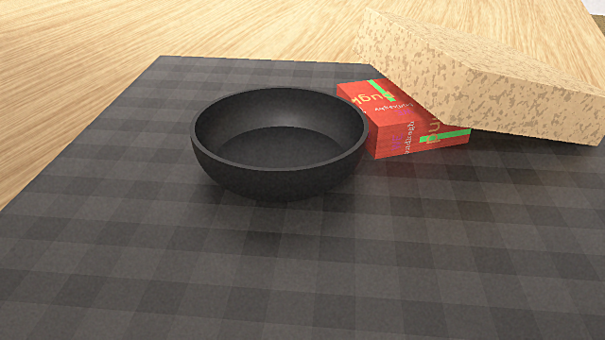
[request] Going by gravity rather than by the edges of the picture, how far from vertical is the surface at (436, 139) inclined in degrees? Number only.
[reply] 0
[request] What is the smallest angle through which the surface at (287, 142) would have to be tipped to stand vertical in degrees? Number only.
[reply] 90
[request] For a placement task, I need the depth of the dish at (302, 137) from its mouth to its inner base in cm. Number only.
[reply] 3.0
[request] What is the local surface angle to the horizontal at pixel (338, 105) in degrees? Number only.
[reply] 86
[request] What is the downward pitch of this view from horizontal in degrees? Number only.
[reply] 34
